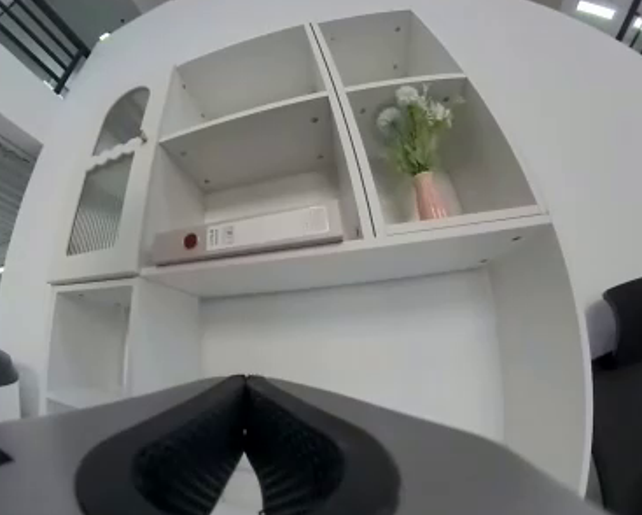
Q1. Point <301, 302> vs point <76, 37>, which is nearer the lens?
A1. Point <301, 302> sits closer.

Q2. Locate the pink vase and estimate the distance from the camera (mm).
A2. <434, 195>, 490 mm

Q3. Is point <445, 83> nearer than 300 mm to the camera or not? (Y/N)
A3. N

